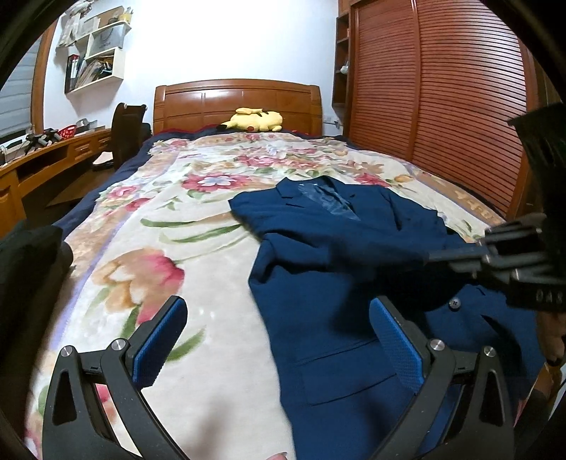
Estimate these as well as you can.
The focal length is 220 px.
camera range to the surface at (403,362): 2.6 in
the surface at (350,351) camera distance: 6.6 in
distance camera to the yellow plush toy: 55.0 in
